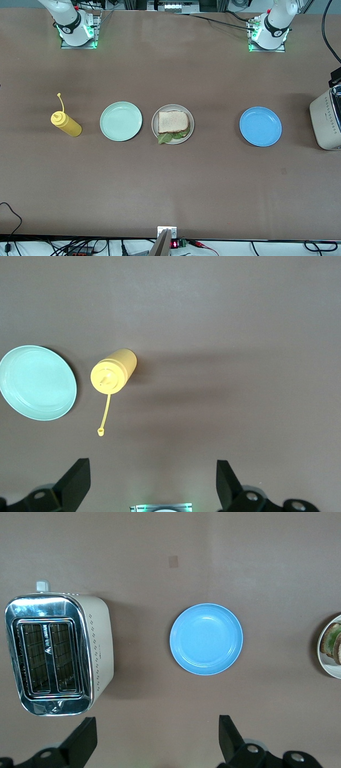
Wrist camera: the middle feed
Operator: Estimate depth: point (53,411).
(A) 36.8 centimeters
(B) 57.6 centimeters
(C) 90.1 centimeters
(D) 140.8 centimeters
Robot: B
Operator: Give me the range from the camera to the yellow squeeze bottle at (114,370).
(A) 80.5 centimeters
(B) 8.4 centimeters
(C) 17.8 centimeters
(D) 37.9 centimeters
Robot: D
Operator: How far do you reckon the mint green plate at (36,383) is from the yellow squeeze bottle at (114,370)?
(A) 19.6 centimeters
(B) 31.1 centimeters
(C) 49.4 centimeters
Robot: B
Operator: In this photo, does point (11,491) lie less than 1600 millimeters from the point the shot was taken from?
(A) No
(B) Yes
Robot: B
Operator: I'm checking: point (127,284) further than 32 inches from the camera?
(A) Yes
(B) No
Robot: B
